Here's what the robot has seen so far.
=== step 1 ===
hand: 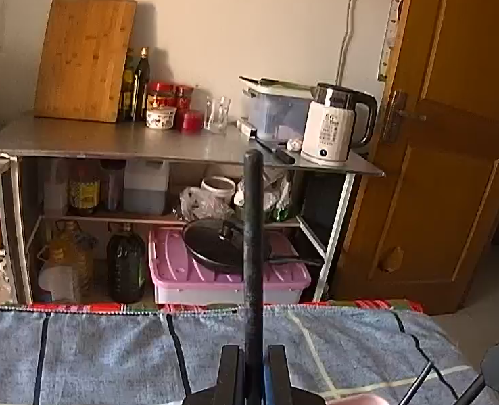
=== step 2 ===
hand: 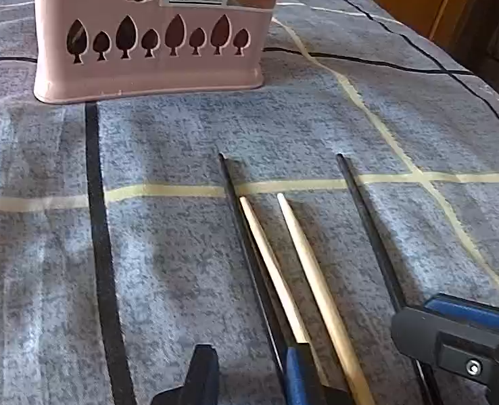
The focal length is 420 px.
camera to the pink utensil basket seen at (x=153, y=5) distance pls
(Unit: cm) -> 21 cm
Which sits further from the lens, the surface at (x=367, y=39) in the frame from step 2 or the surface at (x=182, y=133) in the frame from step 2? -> the surface at (x=367, y=39) in the frame from step 2
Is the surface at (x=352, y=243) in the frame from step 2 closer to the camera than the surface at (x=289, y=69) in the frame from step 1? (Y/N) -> Y
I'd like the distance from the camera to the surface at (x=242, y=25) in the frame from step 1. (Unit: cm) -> 146 cm
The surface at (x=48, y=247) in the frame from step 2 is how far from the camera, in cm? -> 14 cm
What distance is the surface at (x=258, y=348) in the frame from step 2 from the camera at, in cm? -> 13 cm
